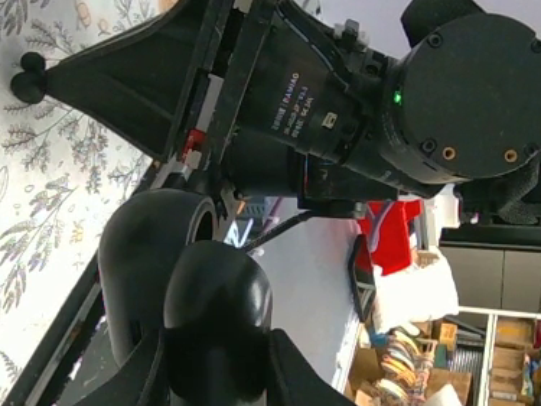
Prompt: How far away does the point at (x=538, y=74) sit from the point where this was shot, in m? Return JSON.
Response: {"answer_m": 0.225}

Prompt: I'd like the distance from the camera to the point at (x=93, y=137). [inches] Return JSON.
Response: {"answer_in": 15.0}

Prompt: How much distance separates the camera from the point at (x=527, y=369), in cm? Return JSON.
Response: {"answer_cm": 391.2}

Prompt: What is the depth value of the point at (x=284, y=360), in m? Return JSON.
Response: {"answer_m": 0.117}

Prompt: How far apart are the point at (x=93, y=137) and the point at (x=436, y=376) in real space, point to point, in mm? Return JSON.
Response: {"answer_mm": 3595}

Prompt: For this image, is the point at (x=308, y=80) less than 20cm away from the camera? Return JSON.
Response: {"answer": false}

